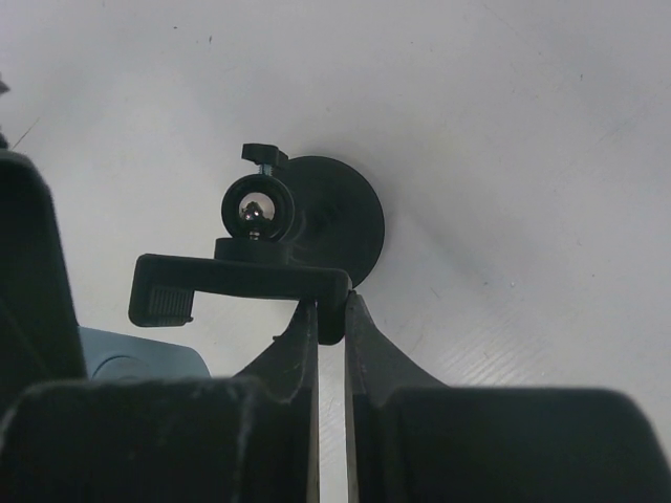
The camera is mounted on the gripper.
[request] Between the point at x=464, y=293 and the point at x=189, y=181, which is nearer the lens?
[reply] point at x=464, y=293
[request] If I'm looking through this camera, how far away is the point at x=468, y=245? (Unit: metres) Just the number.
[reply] 0.306
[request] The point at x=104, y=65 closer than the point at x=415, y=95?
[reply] No.
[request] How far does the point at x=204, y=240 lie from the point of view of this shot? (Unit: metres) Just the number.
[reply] 0.356
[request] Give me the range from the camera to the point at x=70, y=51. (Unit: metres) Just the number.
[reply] 0.404
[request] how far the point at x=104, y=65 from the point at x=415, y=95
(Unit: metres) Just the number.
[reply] 0.303
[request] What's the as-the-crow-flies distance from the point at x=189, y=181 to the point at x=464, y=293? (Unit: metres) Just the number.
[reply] 0.253
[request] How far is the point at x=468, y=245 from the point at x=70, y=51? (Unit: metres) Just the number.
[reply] 0.425
